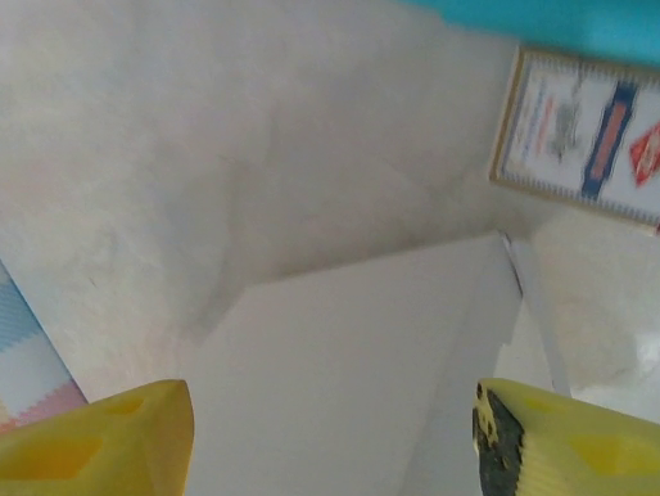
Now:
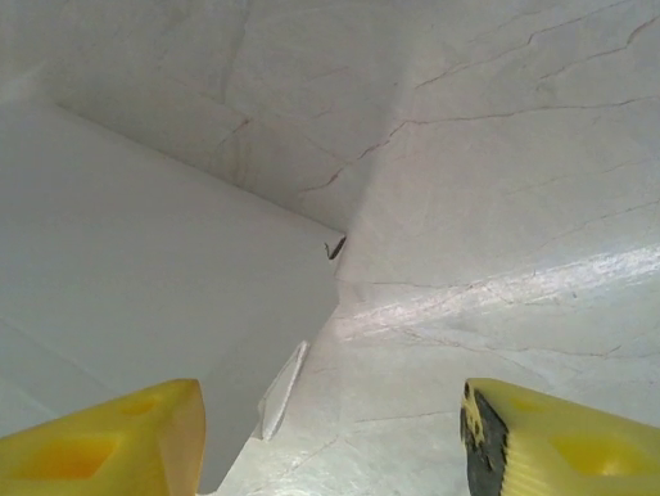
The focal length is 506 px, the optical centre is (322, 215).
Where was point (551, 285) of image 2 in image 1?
out of view
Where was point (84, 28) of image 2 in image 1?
[319, 241]
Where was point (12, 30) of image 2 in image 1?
[256, 235]
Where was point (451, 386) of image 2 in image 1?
out of view
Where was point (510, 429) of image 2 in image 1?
on the gripper
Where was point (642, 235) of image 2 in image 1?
out of view
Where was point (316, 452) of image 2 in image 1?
out of view
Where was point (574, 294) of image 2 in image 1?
out of view
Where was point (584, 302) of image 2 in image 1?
out of view
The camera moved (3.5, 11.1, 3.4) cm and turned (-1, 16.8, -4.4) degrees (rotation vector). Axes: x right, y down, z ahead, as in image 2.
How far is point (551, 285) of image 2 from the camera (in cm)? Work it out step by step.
In image 1: out of view, so can't triangulate
Estimated depth ~ 22.9 cm
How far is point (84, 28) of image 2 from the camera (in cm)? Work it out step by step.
In image 1: (319, 241)
Lens distortion: small
Corrected for the turn = (319, 241) rotated by (1, -16.8, 4.4) degrees = (164, 227)
Parallax in y = 227 - 28 = 199 px
Pixels from centre = 227 - 215 = 12 px
Depth = (focal length * move down - pixels from centre * move ahead) / parallax = (506 * 11.1 - 12 * 3.4) / 199 = (5616.6 - 40.8) / 199 = 5575.8 / 199 = 28.0 cm
